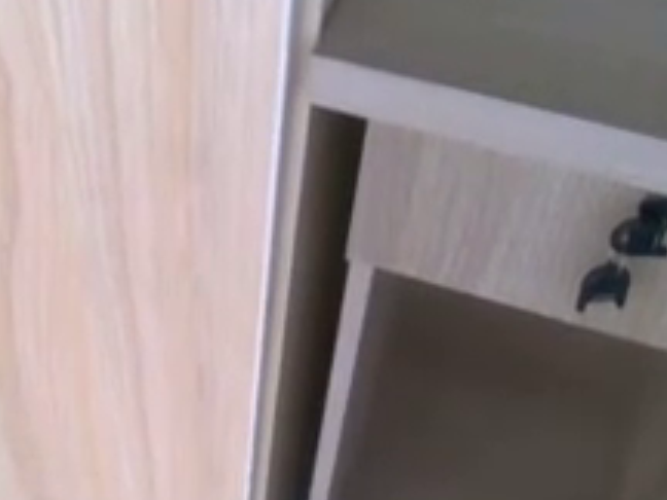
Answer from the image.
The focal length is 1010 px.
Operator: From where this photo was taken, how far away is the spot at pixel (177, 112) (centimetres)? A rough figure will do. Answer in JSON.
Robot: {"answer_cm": 52}
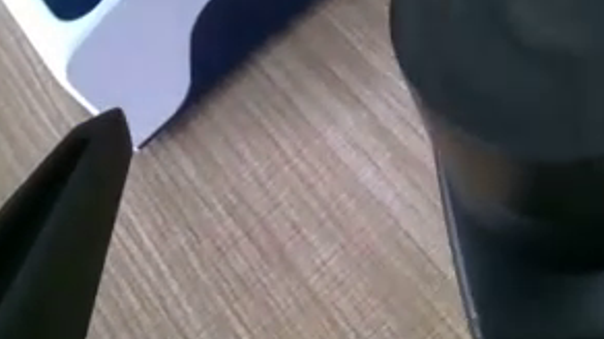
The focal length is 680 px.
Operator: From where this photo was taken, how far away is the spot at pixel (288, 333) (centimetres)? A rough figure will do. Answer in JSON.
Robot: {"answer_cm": 19}
